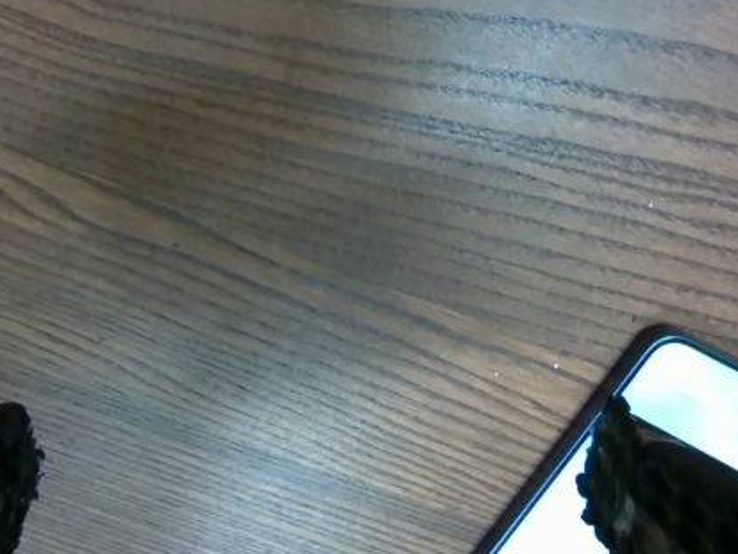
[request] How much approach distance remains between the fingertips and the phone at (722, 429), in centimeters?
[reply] Roughly 6.8 cm ahead of the tips.
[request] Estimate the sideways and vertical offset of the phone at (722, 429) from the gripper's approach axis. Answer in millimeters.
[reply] Shift 129 mm to the right and 65 mm down.
